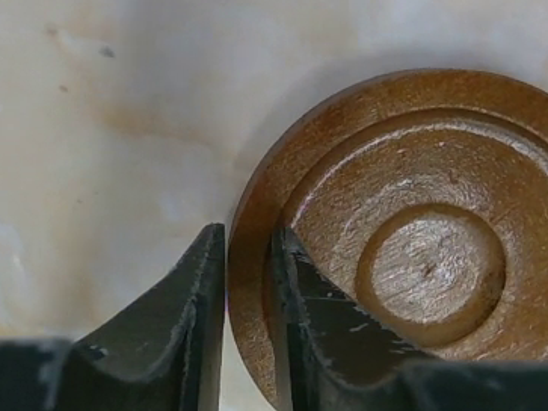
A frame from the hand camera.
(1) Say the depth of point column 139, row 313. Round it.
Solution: about 4 in
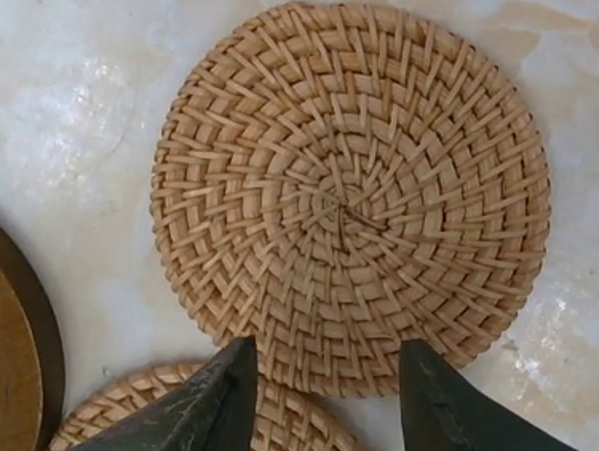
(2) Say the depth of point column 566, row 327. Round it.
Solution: about 6 in
